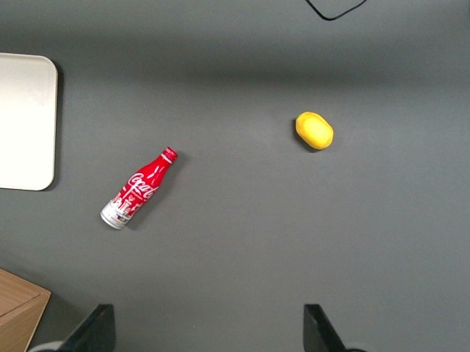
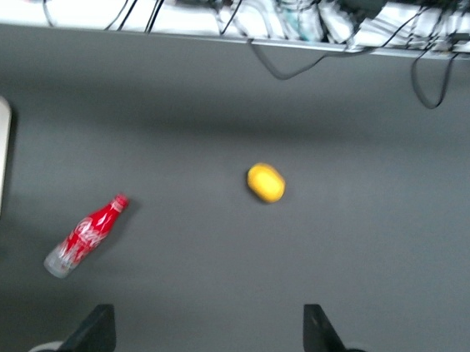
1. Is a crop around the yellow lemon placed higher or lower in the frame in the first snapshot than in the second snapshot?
higher
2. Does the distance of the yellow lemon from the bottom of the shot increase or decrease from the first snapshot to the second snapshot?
decrease
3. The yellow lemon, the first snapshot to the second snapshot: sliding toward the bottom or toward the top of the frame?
toward the bottom
